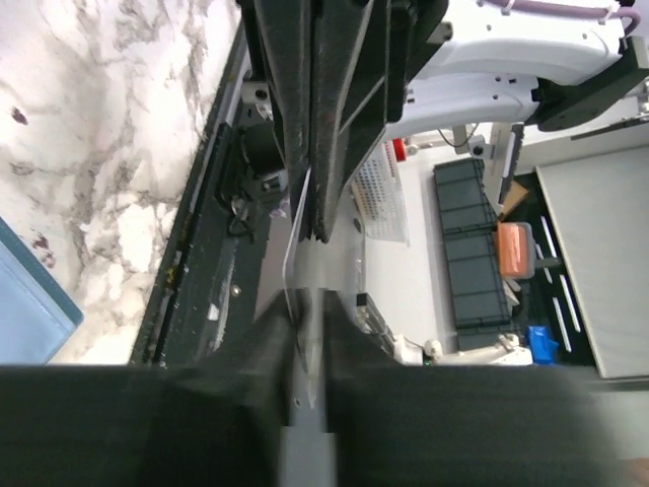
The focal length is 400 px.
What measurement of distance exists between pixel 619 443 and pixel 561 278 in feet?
9.995

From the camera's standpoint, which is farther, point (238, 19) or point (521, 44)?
point (238, 19)

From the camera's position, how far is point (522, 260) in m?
2.411

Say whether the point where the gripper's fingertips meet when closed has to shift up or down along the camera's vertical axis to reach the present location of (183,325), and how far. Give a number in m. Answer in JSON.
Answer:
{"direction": "down", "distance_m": 0.050}

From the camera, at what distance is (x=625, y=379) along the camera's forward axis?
222.7 cm

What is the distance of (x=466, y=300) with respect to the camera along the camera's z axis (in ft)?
7.760

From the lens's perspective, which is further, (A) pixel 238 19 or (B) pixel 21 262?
(A) pixel 238 19

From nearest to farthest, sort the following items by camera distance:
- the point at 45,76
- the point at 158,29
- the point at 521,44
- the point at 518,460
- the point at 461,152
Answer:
the point at 518,460, the point at 45,76, the point at 521,44, the point at 158,29, the point at 461,152

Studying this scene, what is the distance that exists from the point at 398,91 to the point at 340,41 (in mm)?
57

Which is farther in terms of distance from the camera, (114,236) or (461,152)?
(461,152)

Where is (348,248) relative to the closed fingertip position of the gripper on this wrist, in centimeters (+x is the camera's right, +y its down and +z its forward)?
(5.3, -2.0, 75.1)

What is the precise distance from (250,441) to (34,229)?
0.819ft

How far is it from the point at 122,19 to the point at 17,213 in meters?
0.208

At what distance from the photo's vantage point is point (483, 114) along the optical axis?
414mm

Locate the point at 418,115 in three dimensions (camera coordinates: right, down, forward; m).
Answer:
(0.094, -0.139, 0.414)

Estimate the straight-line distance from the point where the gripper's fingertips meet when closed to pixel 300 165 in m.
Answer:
0.049

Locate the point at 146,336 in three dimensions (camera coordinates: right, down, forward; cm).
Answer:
(-14.4, 6.9, 31.3)

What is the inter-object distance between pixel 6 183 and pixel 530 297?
2921 mm

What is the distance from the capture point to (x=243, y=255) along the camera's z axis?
46.7cm

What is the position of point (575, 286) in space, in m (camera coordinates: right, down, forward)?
(1.608, 0.247, 2.558)

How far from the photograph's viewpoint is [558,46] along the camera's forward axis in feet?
1.050

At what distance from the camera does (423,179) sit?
291.3 centimetres

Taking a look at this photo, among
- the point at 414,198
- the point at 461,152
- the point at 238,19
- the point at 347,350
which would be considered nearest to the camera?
the point at 347,350

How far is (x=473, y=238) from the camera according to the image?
2.563 m

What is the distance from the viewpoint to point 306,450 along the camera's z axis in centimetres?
51.1

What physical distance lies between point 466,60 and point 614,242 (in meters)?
2.892

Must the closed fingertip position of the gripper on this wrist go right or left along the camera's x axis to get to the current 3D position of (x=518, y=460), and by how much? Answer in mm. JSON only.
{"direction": "right", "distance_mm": 21}
